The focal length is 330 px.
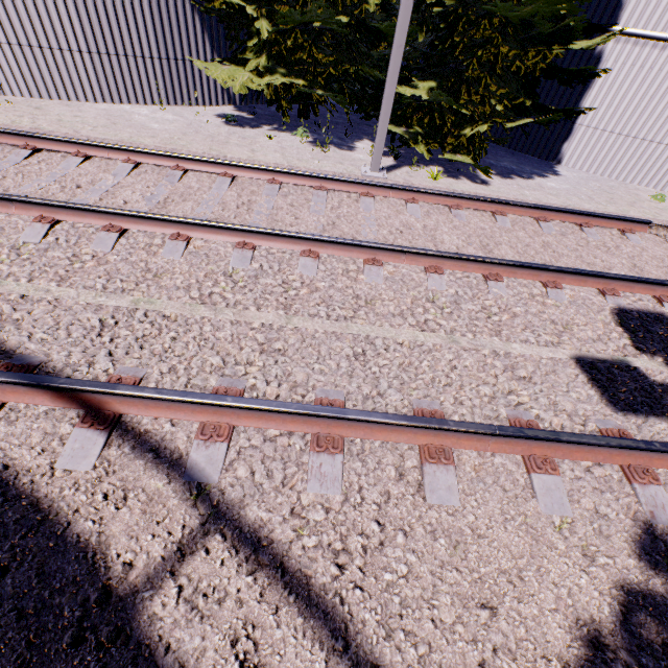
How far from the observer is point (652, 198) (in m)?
8.21

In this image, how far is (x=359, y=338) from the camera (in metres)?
3.36

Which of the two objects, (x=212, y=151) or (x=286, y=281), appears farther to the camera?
(x=212, y=151)

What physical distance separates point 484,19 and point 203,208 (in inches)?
259

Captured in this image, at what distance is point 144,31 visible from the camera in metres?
7.77

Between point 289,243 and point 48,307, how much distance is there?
8.19ft

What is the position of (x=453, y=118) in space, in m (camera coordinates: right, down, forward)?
(2.77, -4.99, 7.73)

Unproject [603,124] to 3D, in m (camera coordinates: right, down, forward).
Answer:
(6.92, -5.36, 8.56)

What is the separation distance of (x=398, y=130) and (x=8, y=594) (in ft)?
29.6

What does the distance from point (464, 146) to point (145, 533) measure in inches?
378

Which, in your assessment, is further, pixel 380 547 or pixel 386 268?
pixel 386 268

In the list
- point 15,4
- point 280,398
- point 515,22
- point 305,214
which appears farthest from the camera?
point 15,4

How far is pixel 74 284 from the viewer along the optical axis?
3.45 meters

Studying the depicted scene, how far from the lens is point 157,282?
3588 millimetres

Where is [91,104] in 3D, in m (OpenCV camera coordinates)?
(-5.87, -5.55, 8.09)

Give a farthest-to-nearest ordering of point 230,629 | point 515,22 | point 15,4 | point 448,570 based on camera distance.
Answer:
1. point 15,4
2. point 515,22
3. point 448,570
4. point 230,629

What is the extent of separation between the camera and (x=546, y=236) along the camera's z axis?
17.9 feet

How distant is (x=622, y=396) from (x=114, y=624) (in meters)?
4.15

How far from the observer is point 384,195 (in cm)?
568

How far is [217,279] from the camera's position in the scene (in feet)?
12.2

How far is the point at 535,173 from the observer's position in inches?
336

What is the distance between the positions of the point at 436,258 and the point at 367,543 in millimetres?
3297

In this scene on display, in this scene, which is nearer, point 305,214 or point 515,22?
point 305,214
